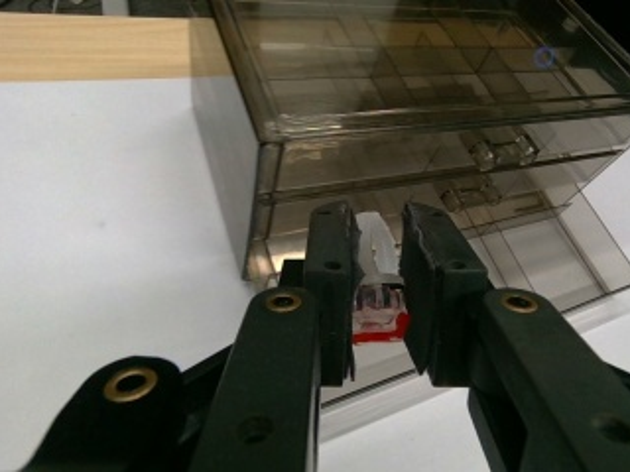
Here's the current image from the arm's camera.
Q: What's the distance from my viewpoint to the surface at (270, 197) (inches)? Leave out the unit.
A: 6.7
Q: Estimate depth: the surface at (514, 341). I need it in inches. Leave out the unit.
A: 2.4
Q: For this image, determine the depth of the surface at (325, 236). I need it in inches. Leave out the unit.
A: 3.6
